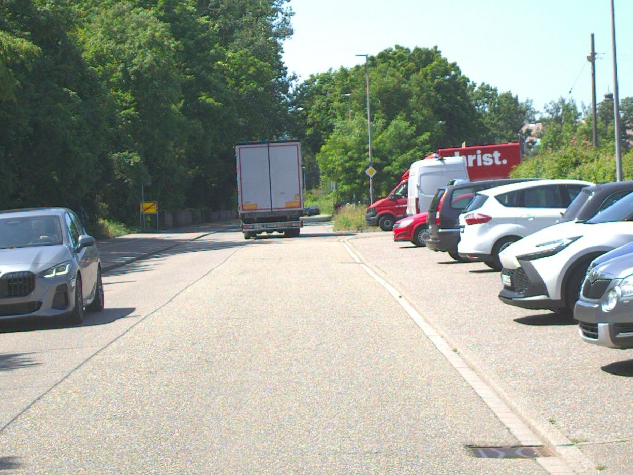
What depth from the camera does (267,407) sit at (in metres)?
13.3

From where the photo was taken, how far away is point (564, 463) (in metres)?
10.8

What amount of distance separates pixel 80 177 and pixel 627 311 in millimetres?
56379

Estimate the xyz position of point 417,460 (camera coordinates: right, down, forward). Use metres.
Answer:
(0.61, 1.34, 10.77)

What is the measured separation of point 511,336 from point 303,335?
92.3 inches

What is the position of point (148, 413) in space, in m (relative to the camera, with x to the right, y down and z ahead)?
(-1.23, 1.28, 12.94)

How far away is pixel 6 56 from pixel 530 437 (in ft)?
133

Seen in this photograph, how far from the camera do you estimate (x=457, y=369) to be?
16.3 metres

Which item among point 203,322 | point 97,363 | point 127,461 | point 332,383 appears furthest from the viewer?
point 203,322

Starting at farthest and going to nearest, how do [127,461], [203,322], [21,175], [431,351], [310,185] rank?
[310,185] > [21,175] > [203,322] > [431,351] > [127,461]

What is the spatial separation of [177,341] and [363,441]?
25.8ft

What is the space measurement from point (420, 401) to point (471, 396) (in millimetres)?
490

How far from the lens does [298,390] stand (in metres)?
14.4

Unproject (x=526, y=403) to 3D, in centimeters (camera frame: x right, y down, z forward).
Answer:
(158, 125, 1343)

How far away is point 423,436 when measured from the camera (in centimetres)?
1176

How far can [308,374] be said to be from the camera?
15726 mm

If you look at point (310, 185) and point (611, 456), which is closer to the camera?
point (611, 456)

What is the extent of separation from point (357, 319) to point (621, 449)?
37.6ft

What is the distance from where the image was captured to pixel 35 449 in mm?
11100

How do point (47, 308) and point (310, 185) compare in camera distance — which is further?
point (310, 185)

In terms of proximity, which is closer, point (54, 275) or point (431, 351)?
point (431, 351)

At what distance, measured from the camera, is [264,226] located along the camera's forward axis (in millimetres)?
69235

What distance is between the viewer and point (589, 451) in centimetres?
1099
